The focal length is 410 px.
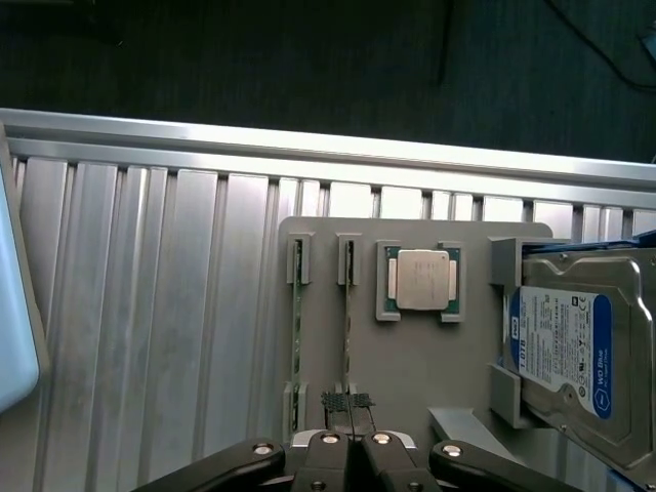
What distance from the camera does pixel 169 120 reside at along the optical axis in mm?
1166

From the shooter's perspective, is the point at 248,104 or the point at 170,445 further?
the point at 248,104

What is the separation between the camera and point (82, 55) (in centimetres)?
117.1

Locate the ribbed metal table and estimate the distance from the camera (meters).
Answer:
[155,309], 0.307 meters

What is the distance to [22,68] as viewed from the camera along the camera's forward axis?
116.1cm

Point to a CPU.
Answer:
(420, 280)

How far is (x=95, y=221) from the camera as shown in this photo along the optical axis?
30.9cm

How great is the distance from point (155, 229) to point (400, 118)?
1018 millimetres

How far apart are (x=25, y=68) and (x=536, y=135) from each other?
4.984 ft

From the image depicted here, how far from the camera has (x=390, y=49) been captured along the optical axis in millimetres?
1204

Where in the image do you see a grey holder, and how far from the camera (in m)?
[410, 359], 0.301 m

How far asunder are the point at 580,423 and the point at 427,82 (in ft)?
3.838

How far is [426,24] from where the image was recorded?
3.979ft

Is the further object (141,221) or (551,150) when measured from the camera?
(551,150)

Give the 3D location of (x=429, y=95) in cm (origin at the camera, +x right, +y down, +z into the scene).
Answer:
(30.6, -46.2, 119.8)

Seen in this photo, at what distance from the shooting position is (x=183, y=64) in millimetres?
1179

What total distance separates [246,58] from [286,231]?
41.78 inches

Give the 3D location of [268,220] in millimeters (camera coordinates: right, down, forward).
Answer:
(-46, -23, 312)

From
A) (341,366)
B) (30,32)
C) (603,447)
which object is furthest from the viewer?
(30,32)

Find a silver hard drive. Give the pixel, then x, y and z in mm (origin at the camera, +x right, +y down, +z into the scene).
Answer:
(574, 350), at (131, 53, 212)

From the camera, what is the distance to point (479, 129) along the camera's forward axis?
1196 mm
